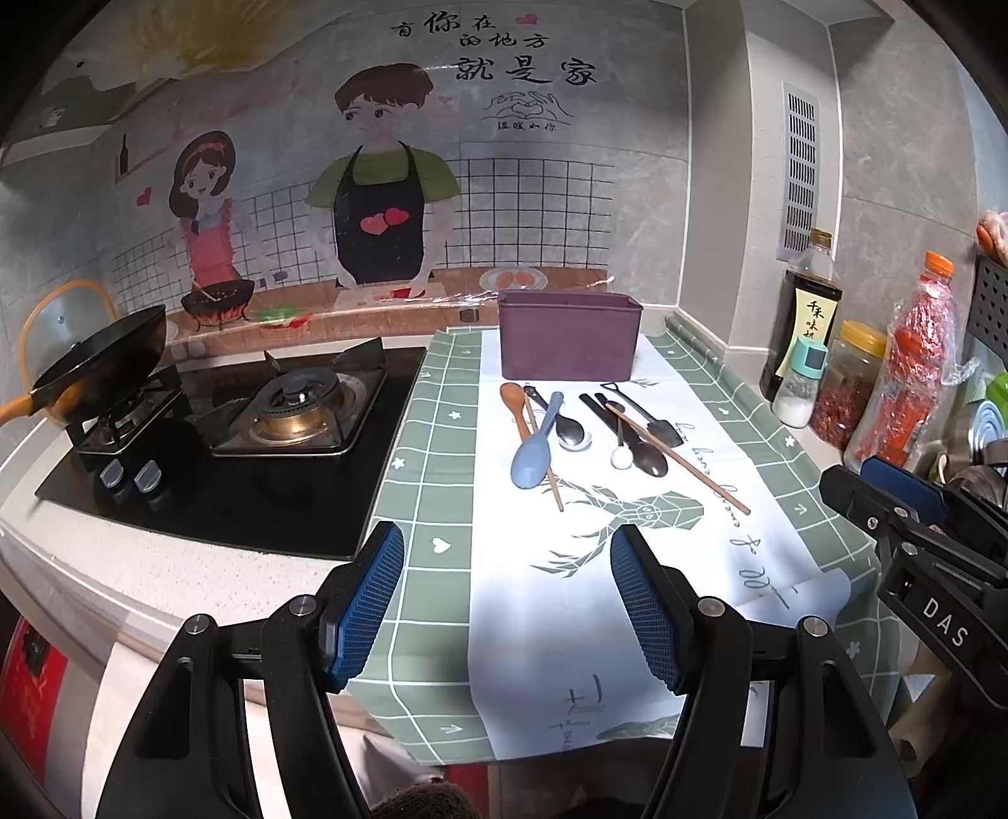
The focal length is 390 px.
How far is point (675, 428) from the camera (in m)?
0.43
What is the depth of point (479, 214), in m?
0.58
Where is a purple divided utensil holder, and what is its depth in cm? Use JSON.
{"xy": [554, 334], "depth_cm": 48.2}
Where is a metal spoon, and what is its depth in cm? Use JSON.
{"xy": [572, 436], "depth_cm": 40.8}
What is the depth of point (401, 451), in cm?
38.3
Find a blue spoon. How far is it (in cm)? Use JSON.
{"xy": [530, 465], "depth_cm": 35.6}
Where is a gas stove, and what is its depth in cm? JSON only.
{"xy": [268, 453], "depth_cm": 37.6}
